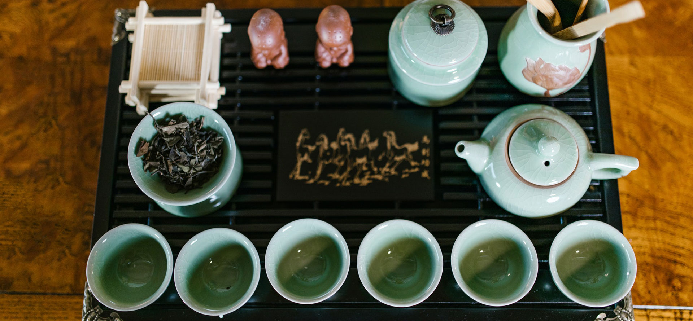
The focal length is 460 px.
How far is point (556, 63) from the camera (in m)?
0.361
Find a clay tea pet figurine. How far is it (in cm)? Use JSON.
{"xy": [334, 37], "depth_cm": 38.4}
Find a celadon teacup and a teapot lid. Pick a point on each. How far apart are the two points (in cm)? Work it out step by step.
Celadon teacup: pixel (194, 196), depth ≈ 35.2 cm
Teapot lid: pixel (543, 152), depth ≈ 32.8 cm
Offset across the image ≈ 26.0 cm
Depth offset = 35.2 - 32.8 = 2.4 cm
Distance = sqrt(offset across the image^2 + depth offset^2) = sqrt(26.0^2 + 2.4^2) = 26.1 cm
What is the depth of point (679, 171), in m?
0.439
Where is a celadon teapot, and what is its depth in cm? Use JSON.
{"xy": [537, 160], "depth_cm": 33.9}
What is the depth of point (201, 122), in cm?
36.9
